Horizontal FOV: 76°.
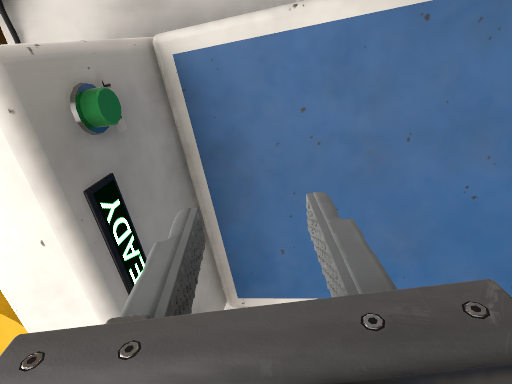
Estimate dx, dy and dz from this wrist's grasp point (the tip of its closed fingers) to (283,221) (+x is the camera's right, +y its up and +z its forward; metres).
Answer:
(0.031, -0.020, 0.202)

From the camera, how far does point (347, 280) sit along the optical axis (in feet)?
0.323

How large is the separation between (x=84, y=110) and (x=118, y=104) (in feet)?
0.080

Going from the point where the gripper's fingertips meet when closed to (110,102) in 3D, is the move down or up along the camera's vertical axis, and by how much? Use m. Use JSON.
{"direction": "up", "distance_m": 0.074}

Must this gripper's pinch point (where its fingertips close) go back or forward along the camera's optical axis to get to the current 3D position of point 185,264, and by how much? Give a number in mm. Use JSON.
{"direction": "back", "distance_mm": 40}

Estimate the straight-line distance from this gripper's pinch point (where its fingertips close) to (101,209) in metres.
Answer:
0.123

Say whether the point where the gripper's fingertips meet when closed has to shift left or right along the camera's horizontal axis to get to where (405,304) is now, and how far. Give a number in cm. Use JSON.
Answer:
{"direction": "right", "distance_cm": 3.3}

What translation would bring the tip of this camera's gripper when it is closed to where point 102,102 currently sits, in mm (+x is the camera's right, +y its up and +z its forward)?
(-100, 72, 53)

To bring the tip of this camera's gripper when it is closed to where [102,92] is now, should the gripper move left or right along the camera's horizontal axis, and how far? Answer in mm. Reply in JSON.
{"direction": "left", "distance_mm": 101}

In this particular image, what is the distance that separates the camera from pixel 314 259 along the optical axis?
1.245 ft

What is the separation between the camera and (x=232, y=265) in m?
0.408

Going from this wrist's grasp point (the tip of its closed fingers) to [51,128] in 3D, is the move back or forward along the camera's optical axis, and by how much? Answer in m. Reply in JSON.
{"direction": "forward", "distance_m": 0.032}

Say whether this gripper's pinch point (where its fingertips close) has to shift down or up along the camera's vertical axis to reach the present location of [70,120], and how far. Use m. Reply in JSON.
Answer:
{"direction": "up", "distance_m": 0.059}

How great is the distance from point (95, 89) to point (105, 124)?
0.075 feet

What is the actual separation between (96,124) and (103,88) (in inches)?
0.96

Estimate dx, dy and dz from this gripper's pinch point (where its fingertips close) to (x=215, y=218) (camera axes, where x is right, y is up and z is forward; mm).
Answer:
(-46, -18, 219)

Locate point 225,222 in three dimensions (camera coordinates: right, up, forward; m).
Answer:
(-0.035, -0.035, 0.381)

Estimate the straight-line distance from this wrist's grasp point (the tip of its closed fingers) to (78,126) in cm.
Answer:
13.9

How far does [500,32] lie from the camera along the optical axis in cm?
25.2

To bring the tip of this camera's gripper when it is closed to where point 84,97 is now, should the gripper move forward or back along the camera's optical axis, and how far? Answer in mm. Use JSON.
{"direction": "forward", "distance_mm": 51}
